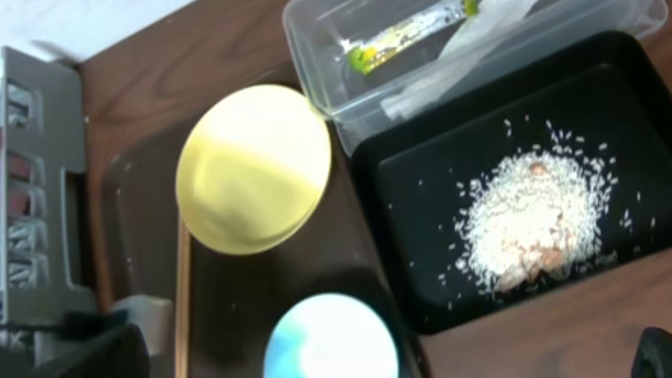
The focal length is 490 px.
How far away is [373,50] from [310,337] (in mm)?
283

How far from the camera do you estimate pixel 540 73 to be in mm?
428

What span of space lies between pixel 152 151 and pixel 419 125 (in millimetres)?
333

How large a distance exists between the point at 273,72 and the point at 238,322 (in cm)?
27.8

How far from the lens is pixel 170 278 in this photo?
0.554 m

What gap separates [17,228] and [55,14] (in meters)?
0.265

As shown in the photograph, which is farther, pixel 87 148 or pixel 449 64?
pixel 87 148

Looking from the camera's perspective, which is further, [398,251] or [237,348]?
[237,348]

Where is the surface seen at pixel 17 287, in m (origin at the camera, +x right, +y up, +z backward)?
(-0.312, -0.097, -0.515)

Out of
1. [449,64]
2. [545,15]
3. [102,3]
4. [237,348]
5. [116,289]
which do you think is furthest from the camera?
[102,3]

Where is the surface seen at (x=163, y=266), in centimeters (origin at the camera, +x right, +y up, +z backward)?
(-18.8, -8.5, -56.2)

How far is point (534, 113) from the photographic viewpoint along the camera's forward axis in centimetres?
43.8

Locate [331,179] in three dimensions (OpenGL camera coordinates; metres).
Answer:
(-0.003, 0.009, -0.506)

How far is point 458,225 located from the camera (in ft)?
1.445

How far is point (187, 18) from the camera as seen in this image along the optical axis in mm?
653

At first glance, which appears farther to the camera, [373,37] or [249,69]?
[249,69]

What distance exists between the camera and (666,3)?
16.17 inches

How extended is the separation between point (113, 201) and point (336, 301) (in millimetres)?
337

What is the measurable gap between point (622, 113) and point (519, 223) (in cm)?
13.2

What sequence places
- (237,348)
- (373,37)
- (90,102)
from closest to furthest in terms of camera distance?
(237,348), (373,37), (90,102)

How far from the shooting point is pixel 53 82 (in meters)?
0.662

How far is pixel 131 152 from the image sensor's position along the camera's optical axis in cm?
62.7

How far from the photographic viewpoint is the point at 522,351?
1.294ft
